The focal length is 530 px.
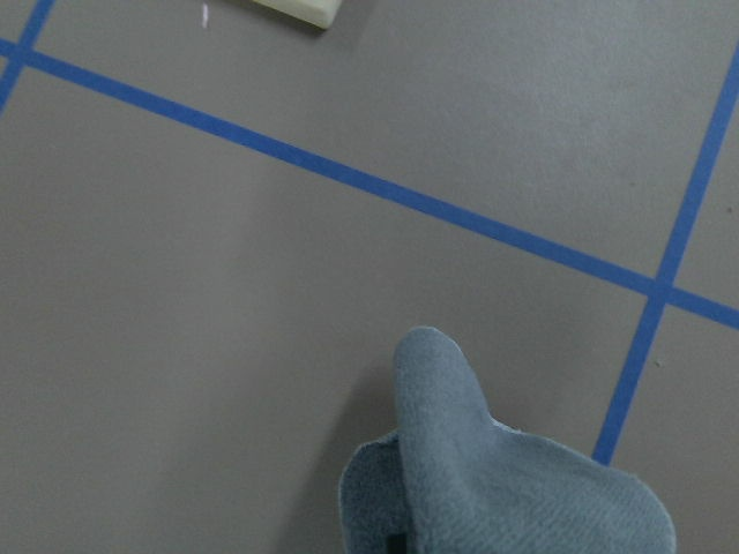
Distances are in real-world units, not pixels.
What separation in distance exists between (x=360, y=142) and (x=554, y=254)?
121 mm

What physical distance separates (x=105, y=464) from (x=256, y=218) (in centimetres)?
15.3

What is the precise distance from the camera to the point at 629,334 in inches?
11.09

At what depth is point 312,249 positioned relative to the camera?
0.939 feet

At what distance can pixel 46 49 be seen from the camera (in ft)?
0.975

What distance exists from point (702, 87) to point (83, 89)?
34.0 cm

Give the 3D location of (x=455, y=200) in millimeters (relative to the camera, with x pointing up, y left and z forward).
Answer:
(40, -46, 287)

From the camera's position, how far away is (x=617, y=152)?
0.288m

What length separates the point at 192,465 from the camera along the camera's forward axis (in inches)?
11.05

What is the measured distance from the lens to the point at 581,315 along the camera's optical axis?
0.926 ft

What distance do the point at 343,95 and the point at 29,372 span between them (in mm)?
225

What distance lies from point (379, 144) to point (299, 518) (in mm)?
202

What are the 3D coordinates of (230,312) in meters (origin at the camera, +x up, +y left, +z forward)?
(-0.020, 0.075, 0.285)

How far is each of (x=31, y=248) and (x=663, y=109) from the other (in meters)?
0.351

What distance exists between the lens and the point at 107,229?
0.289 m

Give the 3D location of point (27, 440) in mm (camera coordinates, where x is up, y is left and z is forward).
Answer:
(-88, 182, 282)

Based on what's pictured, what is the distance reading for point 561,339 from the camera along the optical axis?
0.281 meters

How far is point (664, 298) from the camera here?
283mm
